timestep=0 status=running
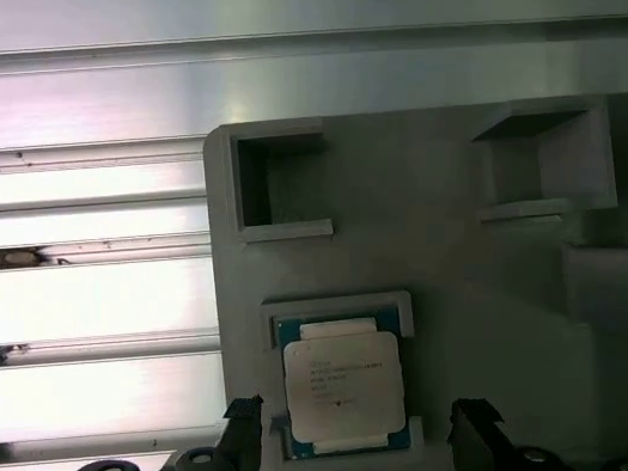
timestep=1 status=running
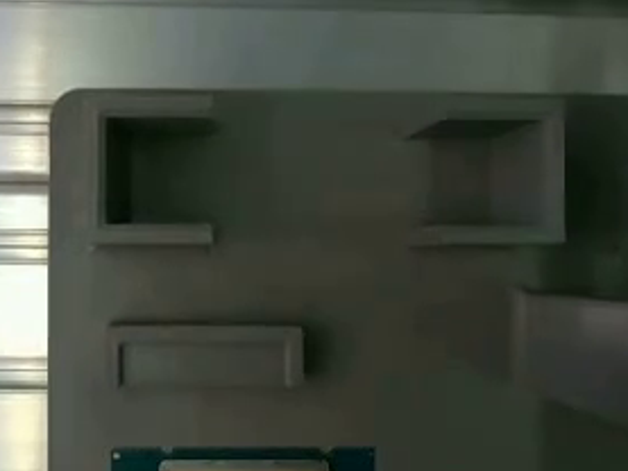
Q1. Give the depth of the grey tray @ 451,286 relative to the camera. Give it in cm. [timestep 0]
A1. 18.9 cm.

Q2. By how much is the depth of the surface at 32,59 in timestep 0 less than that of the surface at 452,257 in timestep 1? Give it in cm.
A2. 8.3 cm.

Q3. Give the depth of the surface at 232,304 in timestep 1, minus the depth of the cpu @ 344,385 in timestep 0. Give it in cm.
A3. 9.4 cm.

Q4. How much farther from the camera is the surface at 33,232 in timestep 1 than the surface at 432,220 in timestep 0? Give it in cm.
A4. 7.8 cm.

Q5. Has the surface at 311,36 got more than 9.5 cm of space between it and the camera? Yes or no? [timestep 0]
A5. Yes.

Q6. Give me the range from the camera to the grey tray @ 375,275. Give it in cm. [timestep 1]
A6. 27.6 cm.

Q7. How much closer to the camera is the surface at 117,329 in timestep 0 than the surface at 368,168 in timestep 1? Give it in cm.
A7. 7.9 cm.

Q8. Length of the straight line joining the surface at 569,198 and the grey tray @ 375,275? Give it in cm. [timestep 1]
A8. 6.5 cm.

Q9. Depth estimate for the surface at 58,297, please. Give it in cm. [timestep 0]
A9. 19.7 cm.

